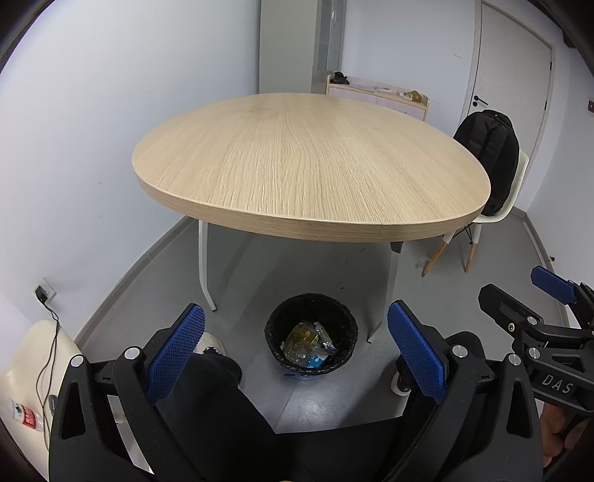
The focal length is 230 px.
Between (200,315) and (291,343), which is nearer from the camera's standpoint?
(200,315)

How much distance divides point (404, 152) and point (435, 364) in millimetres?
368

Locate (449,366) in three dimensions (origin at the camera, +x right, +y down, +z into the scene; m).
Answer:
(0.060, 0.048, 0.064)

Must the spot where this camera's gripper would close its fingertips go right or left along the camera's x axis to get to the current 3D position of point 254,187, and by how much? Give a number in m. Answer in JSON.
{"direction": "left", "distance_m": 0.041}

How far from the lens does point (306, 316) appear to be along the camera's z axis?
29.39 inches

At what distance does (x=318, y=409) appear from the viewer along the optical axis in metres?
0.65

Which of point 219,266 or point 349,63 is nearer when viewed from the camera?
point 219,266

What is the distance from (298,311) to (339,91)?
1.62 metres

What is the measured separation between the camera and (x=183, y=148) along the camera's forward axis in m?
0.32

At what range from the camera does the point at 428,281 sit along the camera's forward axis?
41.67 inches

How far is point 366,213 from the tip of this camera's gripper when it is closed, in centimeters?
11.7

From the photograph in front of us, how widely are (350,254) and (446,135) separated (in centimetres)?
77.7

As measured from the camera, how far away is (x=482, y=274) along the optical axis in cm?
109.4

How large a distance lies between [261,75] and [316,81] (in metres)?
0.38

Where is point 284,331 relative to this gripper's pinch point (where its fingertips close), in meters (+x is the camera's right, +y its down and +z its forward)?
(-0.032, 0.259, 0.593)

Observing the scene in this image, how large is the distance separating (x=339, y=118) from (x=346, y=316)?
54.5cm

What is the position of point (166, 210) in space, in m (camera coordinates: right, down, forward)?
(-0.699, -0.182, 1.092)

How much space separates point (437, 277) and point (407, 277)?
0.20m

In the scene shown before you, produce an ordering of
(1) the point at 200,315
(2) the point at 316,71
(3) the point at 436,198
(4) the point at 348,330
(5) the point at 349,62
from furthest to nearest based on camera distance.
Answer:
(5) the point at 349,62 → (2) the point at 316,71 → (4) the point at 348,330 → (3) the point at 436,198 → (1) the point at 200,315

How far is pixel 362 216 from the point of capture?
19.9cm

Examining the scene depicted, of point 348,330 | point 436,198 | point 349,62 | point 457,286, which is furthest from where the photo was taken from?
point 349,62

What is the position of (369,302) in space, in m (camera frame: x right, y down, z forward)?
(0.340, 0.265, 0.971)

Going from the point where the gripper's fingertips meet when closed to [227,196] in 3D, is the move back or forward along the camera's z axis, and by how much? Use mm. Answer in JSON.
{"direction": "forward", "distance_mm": 84}

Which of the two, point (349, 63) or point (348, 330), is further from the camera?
point (349, 63)

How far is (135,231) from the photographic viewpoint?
0.93 meters

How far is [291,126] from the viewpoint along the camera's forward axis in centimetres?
39.5

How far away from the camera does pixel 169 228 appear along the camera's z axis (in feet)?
3.81
